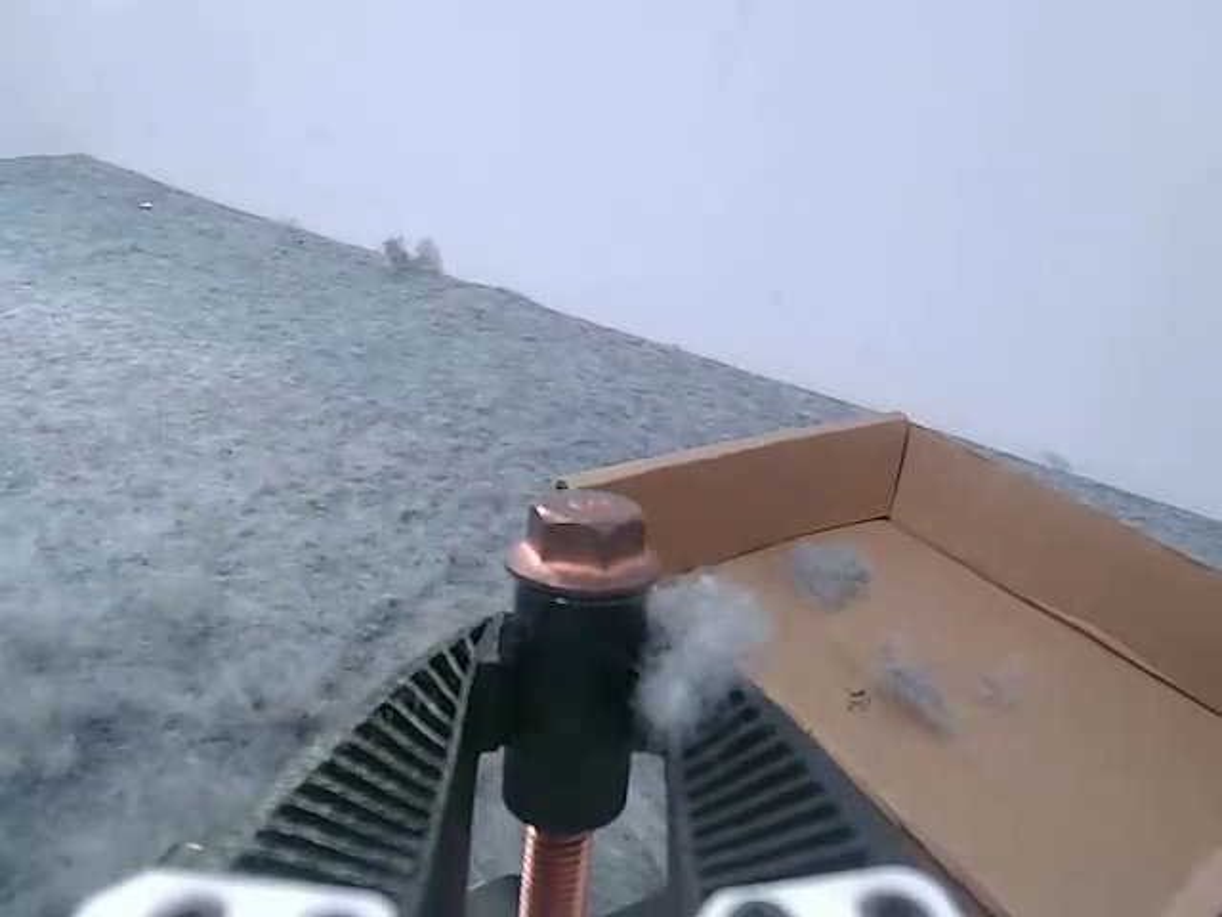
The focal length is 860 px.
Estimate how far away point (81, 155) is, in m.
0.614
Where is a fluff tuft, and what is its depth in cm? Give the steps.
Pixel: (695, 642)
Edge pixels: (645, 653), (741, 667)
Apparent size = √((741 − 645)² + (667 − 653)²) = 97 px
True size ≈ 1.3 cm
Distance = focal length × true size ÷ apparent size = 860 × 1.3 ÷ 97 = 11.5 cm
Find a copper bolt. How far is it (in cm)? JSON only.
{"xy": [583, 539], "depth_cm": 10.6}
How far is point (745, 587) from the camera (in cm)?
26.2
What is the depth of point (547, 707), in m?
0.110
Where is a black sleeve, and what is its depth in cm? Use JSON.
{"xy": [569, 736], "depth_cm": 11.1}
